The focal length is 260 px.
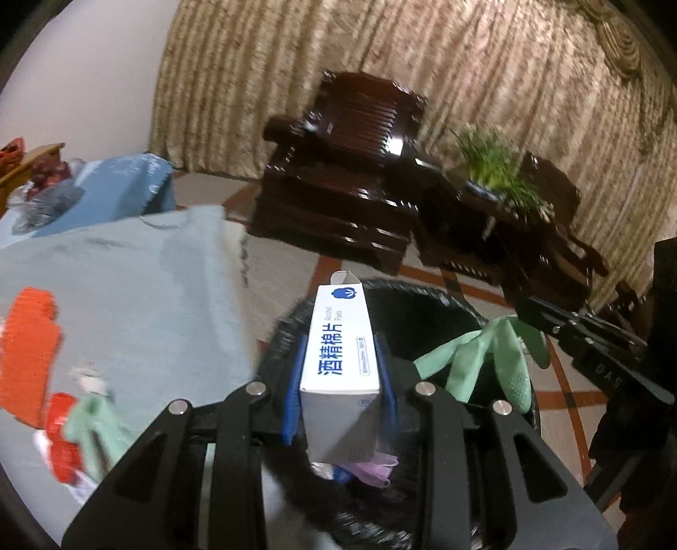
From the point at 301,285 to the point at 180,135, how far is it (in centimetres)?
186.0

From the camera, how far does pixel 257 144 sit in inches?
70.84

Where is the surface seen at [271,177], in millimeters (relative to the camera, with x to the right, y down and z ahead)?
(-327, -472, 1126)

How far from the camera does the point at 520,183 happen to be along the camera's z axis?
128.8cm

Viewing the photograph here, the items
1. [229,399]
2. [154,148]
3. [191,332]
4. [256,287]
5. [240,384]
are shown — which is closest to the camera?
[229,399]

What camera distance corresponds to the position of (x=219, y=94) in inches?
59.75

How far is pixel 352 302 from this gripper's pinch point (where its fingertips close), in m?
0.024

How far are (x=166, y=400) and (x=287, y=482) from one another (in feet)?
0.429

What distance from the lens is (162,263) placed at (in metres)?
0.298

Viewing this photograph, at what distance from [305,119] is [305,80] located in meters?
0.385

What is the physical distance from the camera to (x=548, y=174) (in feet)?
4.724

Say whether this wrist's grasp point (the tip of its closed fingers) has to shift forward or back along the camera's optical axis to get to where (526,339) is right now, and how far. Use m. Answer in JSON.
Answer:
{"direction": "forward", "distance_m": 0.029}

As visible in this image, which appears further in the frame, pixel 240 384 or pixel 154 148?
pixel 154 148

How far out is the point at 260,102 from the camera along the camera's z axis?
159.0 centimetres

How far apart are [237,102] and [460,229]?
187.1cm

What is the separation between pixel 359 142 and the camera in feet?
4.942

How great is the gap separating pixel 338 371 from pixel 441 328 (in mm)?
310

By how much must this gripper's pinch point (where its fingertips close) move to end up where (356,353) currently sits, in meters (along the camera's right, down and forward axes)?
(0.006, -0.005, -0.029)

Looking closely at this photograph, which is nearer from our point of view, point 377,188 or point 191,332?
point 191,332

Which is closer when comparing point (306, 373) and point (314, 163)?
point (306, 373)

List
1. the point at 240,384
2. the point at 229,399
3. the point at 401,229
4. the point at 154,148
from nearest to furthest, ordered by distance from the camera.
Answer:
the point at 229,399
the point at 240,384
the point at 401,229
the point at 154,148

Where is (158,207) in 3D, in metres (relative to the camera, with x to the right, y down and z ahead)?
(-0.660, -0.255, 0.746)

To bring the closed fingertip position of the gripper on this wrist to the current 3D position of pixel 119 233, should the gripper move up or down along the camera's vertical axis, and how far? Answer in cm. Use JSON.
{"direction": "up", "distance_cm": 10.7}

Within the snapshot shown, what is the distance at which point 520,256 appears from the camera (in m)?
1.415

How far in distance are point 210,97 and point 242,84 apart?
0.292m

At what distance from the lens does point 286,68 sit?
1.431 meters

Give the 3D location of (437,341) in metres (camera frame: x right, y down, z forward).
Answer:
(0.145, 0.095, 0.366)
